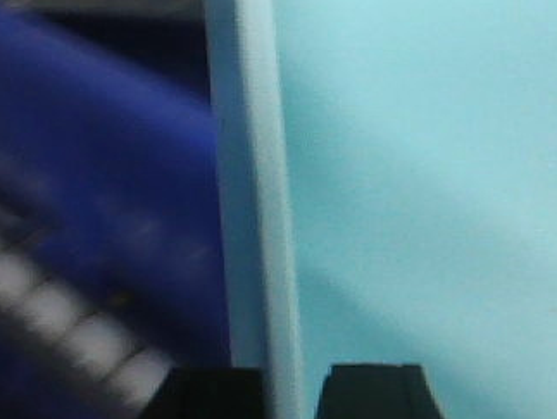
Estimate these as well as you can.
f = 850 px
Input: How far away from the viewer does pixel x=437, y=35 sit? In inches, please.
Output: 7.9 in
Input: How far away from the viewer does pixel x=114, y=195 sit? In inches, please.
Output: 15.0 in
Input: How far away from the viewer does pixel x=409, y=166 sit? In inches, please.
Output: 7.5 in
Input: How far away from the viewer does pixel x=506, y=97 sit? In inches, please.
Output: 7.8 in
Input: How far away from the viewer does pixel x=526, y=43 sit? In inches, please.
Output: 8.0 in
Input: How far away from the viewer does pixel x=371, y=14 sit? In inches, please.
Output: 7.9 in
